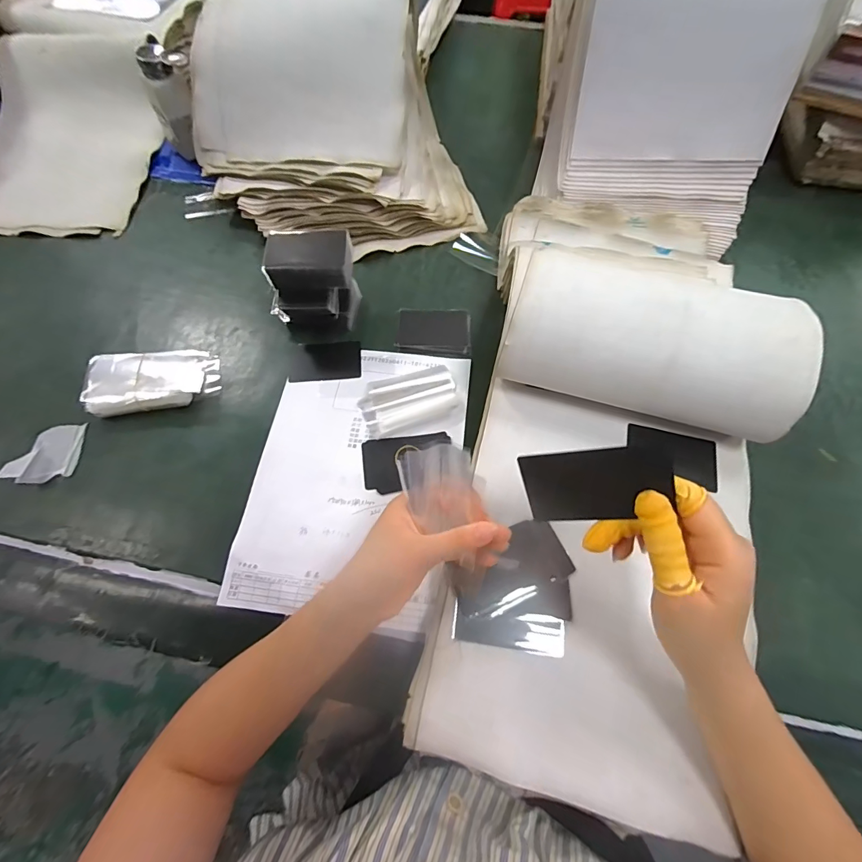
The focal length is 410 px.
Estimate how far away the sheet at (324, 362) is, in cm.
49.8
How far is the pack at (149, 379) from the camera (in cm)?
46.2
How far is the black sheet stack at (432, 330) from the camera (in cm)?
52.0
